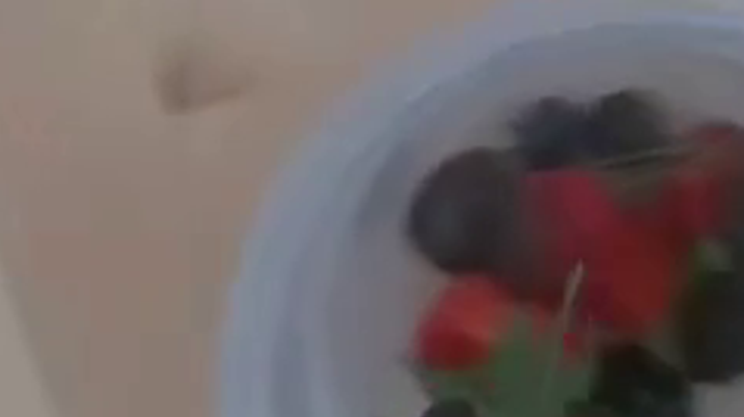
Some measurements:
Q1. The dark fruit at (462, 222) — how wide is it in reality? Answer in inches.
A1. 0.8

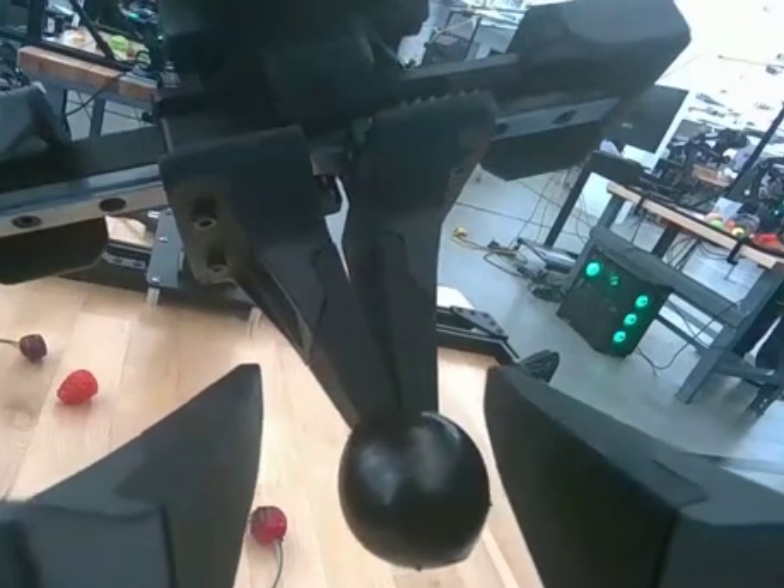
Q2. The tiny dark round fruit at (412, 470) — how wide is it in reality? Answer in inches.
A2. 0.9

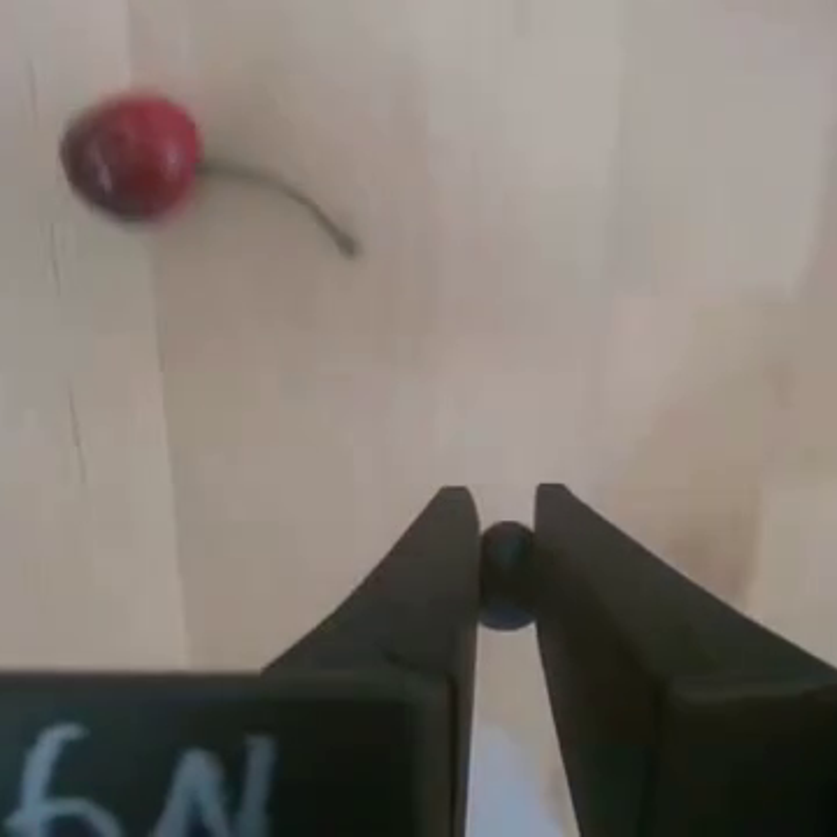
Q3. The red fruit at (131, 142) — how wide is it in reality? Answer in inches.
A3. 0.9

